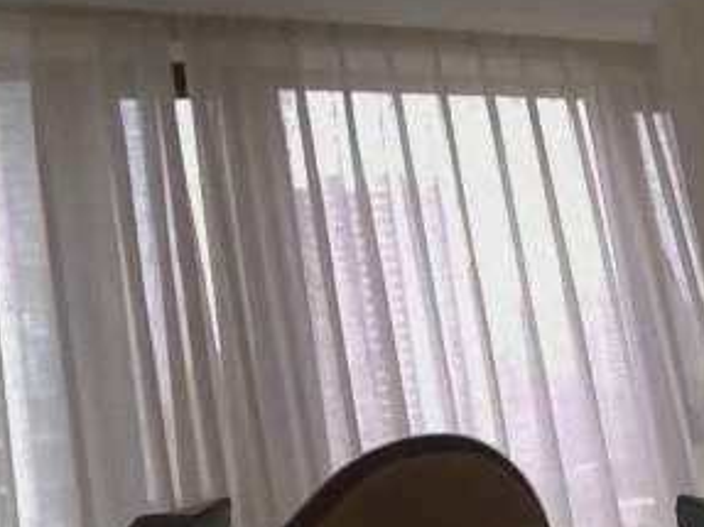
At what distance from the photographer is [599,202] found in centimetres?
331.4

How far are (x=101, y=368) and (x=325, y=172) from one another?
883 millimetres

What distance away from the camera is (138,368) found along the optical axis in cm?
253.2

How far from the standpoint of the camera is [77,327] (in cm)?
249.0

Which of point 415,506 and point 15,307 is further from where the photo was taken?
point 15,307

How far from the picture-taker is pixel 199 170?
275.4cm

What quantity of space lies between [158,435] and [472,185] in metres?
1.27

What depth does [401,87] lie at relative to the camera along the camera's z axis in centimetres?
309.7

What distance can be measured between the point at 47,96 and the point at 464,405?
1466 millimetres

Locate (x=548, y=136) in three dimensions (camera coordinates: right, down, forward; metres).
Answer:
(0.674, -0.436, 3.294)

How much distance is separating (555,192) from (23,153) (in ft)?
5.52

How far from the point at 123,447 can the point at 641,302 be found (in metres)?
1.81

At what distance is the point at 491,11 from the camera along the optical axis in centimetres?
283.9

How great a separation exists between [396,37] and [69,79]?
104.8cm

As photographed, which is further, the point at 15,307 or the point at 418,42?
the point at 418,42

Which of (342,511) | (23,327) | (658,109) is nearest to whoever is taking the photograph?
(342,511)

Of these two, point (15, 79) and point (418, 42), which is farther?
point (418, 42)

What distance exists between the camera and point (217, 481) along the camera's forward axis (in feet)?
8.27

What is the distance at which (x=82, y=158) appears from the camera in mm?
2600

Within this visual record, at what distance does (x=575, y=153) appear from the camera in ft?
10.90

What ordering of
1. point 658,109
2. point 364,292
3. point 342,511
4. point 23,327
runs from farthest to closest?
point 658,109 → point 364,292 → point 23,327 → point 342,511

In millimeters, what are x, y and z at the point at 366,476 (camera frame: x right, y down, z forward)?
(33, 458, 2065)

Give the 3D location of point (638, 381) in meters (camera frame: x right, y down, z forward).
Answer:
(0.969, 0.397, 3.203)
